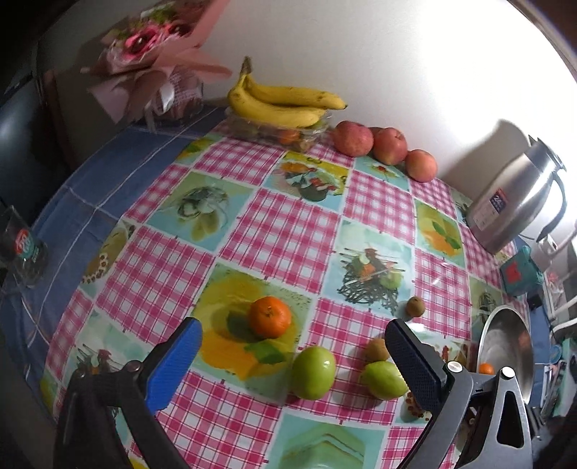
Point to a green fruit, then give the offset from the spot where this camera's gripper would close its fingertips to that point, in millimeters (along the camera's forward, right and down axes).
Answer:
(313, 372), offset (30, 17, 61)

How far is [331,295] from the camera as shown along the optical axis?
236 millimetres

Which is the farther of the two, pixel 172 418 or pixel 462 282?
pixel 462 282

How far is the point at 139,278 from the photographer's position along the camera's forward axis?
0.21 m

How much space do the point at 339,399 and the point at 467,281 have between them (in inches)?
10.85

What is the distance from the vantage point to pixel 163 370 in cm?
6.4

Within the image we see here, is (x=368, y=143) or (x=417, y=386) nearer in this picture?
(x=417, y=386)

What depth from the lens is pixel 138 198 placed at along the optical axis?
10.35 inches

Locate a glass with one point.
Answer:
(23, 249)

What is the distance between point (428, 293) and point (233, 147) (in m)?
0.38

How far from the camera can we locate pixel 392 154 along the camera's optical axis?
0.36 metres

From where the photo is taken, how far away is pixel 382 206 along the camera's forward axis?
31.8cm

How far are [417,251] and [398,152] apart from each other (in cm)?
20.7

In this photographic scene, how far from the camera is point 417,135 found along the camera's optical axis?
366 millimetres

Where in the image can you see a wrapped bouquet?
(152,54)

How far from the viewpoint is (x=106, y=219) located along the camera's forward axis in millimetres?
236

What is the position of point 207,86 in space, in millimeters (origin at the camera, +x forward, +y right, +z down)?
(384, -200, -398)

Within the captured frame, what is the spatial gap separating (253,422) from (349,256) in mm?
213

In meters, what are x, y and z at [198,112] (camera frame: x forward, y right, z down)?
(0.411, -0.221, -0.336)

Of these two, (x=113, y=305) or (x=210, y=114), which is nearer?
(x=113, y=305)
